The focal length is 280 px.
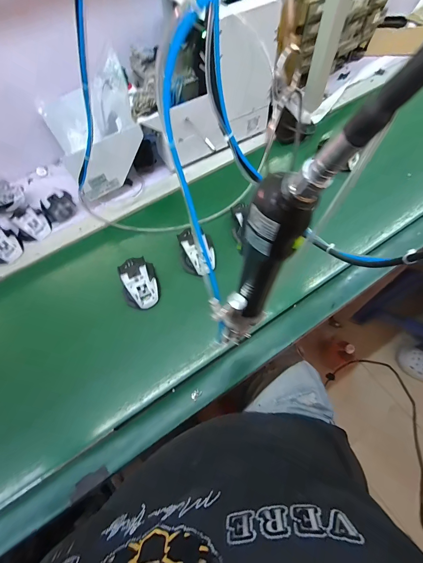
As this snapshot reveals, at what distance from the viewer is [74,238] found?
65.3 centimetres

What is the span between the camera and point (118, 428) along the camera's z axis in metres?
0.460

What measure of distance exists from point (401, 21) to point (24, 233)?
4.755 ft

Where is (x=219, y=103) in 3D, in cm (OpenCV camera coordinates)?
(0.8, -18.1, 28.4)

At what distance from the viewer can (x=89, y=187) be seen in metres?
0.632

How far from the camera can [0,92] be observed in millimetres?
657

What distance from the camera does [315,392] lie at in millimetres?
571

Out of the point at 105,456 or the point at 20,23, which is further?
the point at 20,23

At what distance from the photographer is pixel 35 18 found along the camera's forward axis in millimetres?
604

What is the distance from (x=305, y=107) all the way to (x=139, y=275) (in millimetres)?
649

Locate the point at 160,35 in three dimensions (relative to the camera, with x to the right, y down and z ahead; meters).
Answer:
(-0.118, -0.564, 0.638)

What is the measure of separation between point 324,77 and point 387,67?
0.368 m

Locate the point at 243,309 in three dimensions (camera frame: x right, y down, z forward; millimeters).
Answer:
(33, 29, 287)

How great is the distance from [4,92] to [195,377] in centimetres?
79.3

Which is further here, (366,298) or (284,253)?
(366,298)

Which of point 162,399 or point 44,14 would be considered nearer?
point 162,399

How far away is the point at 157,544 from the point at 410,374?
4.387 ft

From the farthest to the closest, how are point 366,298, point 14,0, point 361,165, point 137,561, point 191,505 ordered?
point 366,298, point 361,165, point 14,0, point 191,505, point 137,561

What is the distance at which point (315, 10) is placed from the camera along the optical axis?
2.225 ft

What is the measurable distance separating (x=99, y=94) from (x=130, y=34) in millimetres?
143

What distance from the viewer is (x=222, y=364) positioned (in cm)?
49.1

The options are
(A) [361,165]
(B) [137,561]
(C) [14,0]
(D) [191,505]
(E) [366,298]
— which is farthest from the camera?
(E) [366,298]

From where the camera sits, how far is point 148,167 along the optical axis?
0.747 m
